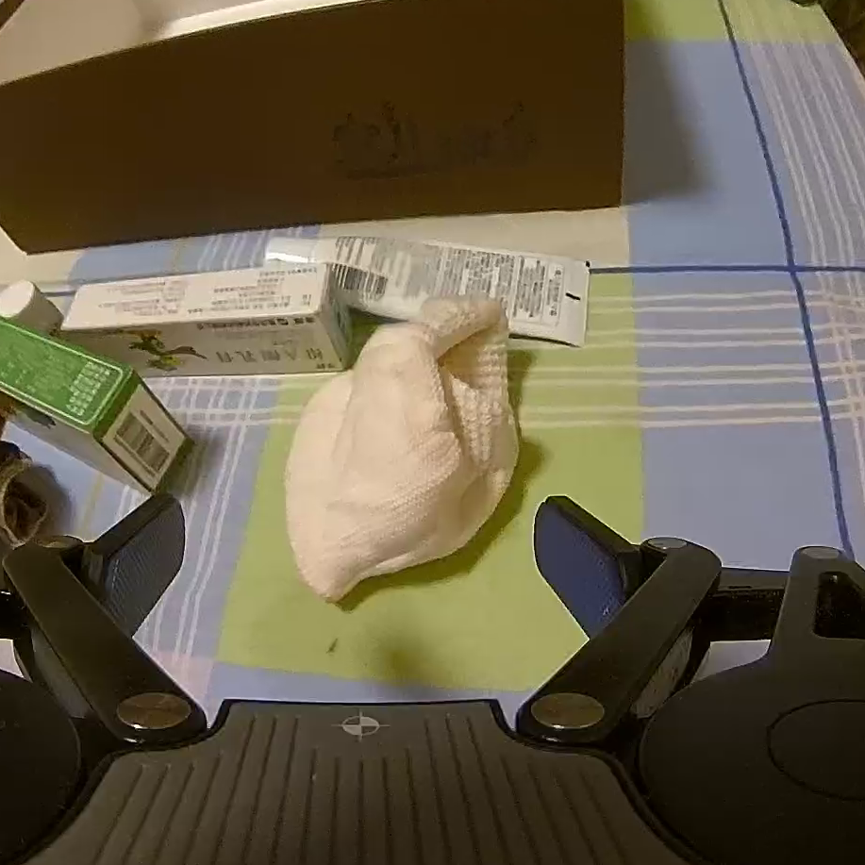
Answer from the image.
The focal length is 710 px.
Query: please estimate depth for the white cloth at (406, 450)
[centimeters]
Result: roughly 21.3 cm
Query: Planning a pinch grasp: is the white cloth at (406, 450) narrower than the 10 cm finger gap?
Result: yes
